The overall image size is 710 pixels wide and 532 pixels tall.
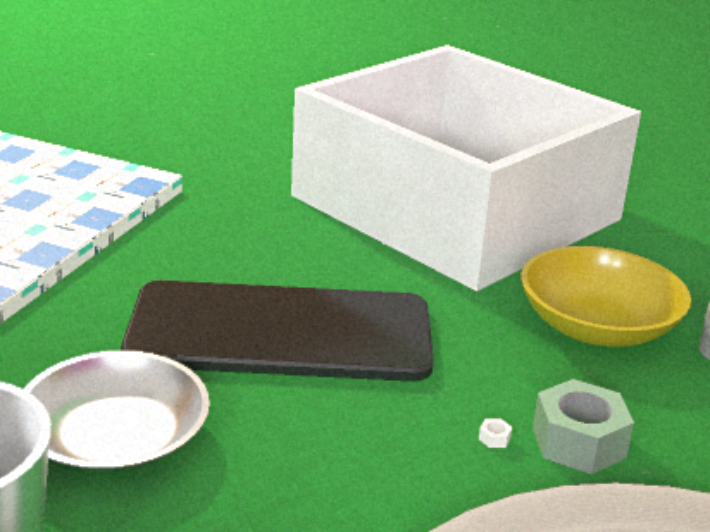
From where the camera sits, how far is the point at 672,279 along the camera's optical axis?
0.618 m

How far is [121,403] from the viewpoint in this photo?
0.525 meters

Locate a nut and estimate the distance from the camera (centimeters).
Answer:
[579,438], 50.1 centimeters

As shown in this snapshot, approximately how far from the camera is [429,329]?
0.591 meters

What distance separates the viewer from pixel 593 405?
1.733 ft

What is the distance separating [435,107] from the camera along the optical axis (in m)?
0.798

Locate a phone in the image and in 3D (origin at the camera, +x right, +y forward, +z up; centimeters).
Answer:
(283, 329), at (-3.7, 58.1, -3.3)

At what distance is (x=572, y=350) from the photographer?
59.5cm

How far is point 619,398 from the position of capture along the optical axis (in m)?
0.524

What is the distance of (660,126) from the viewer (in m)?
0.882
